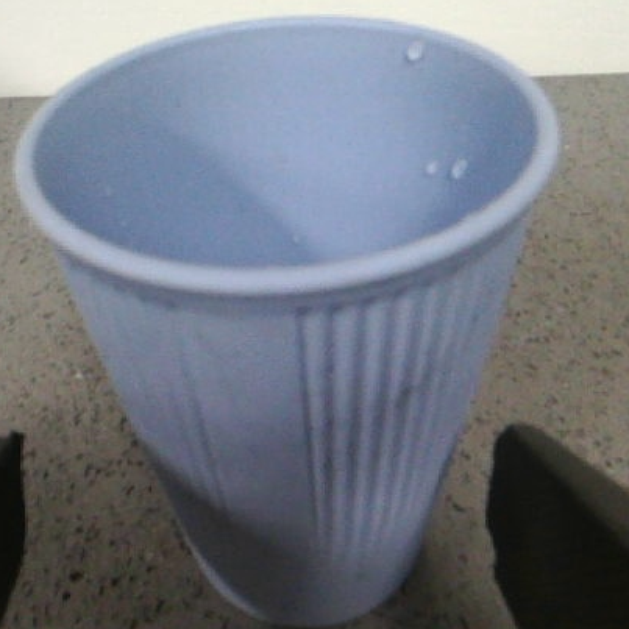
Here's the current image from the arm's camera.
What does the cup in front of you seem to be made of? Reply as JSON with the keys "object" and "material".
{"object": "cup", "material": "plastic"}
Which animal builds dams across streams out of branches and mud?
Beavers build dams from branches and mud.
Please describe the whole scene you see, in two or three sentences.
An open blue cup with vertical ridges on part of its outside stands on a grey-brown speckled surface, with a few droplets clinging to its inner wall. Behind it is a plain, pale area, and the dark tips of my gripper show on either side near the bottom.
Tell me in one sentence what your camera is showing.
A light blue ribbed cup stands on a speckled surface, with my dark gripper fingers at the lower edges of the view.
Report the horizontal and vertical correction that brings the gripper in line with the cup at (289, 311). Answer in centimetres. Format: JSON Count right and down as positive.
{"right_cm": 0.3, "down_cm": -3.3}
